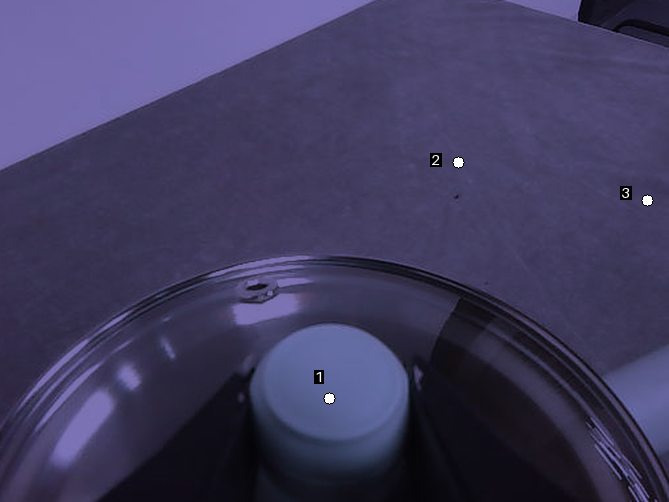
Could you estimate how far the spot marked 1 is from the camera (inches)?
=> 4.2 in.
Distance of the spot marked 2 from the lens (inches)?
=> 19.2 in.
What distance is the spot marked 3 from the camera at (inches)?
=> 17.9 in.
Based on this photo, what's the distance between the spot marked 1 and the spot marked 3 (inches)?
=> 16.7 in.
